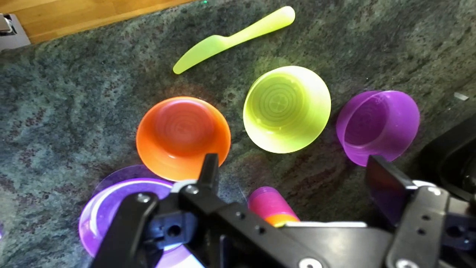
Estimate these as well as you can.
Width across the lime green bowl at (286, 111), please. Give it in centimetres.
Roughly 11.9 centimetres.
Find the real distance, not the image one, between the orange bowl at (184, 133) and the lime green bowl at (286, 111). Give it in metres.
Roughly 0.154 metres.
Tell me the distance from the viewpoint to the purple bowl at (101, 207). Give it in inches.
Roughly 16.5 inches.
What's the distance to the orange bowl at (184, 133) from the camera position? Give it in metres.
Roughly 0.394 metres.
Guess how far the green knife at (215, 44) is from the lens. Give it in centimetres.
Roughly 35.2 centimetres.
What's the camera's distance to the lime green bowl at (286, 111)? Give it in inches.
Roughly 15.9 inches.
